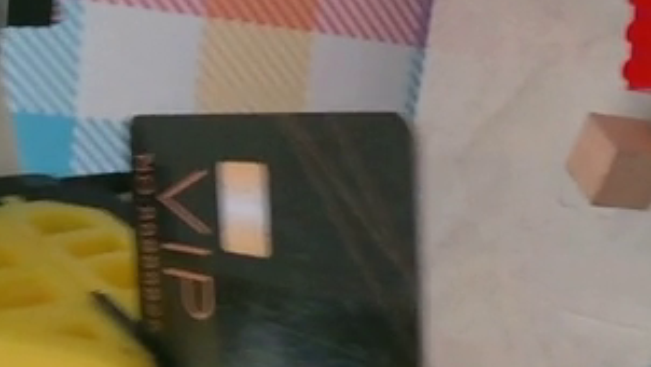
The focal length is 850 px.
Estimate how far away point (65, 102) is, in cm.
63.2
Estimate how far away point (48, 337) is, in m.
0.116
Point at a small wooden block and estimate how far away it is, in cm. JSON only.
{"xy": [619, 162], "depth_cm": 35.4}
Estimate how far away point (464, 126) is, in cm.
57.0
